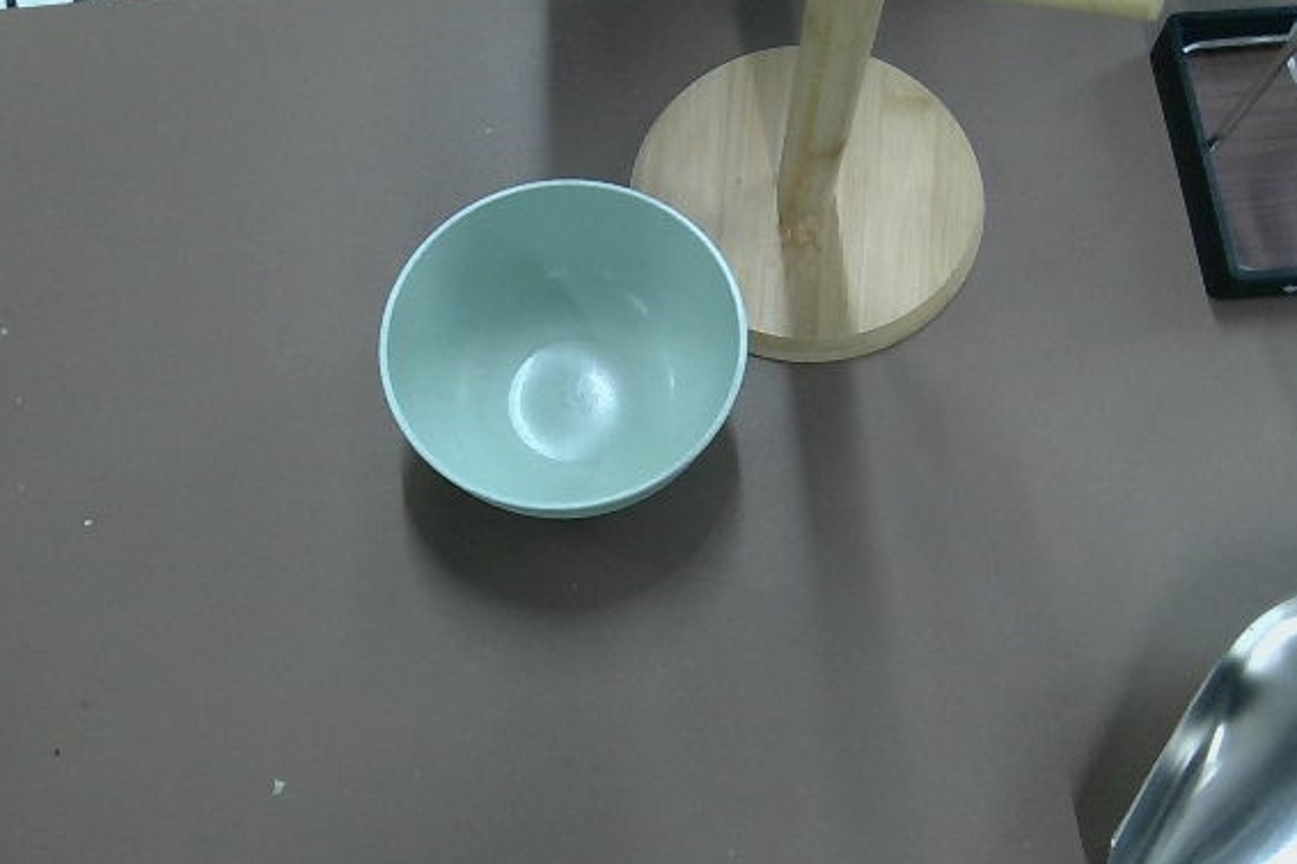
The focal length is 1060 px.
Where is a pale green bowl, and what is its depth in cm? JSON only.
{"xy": [564, 328], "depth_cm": 43.2}
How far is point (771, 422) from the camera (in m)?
0.431
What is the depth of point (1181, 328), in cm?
43.3
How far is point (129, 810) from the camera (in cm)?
40.0
